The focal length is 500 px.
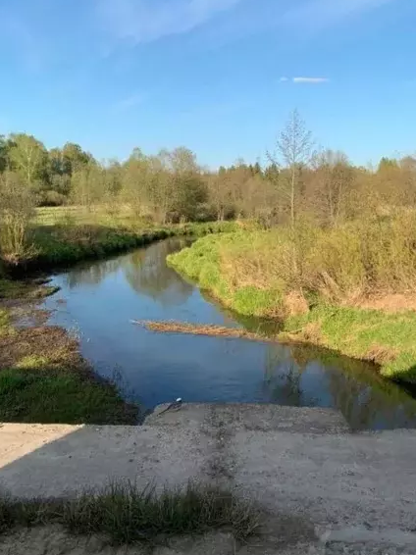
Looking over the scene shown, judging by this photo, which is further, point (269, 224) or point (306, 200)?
point (269, 224)

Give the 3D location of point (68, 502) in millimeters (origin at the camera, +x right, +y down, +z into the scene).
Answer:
(-1176, 1900, 4227)

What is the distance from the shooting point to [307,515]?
4221 millimetres

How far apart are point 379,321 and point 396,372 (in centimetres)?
221

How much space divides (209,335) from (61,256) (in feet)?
54.1

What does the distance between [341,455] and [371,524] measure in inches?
58.0

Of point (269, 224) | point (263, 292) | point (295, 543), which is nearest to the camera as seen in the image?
point (295, 543)

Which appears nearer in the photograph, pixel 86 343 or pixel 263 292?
pixel 86 343

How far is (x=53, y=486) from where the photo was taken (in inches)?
188

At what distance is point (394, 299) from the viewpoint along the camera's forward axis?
42.5 feet

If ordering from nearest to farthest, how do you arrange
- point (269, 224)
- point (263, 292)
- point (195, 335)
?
point (195, 335)
point (263, 292)
point (269, 224)

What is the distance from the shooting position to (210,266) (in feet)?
73.9

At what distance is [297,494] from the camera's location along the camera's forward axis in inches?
181

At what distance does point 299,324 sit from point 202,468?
907cm

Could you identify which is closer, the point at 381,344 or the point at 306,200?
the point at 381,344

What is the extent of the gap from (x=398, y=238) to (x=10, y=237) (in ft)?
56.3

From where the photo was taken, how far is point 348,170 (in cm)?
2564

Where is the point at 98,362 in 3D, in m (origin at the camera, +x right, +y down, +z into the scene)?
(-2.51, 1.96, 11.58)

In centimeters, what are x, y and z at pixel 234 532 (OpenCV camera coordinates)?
(21, 199, 384)

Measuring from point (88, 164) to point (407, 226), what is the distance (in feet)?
191

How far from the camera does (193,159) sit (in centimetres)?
5147

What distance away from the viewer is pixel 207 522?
397 cm

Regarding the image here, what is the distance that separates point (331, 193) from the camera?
66.7ft
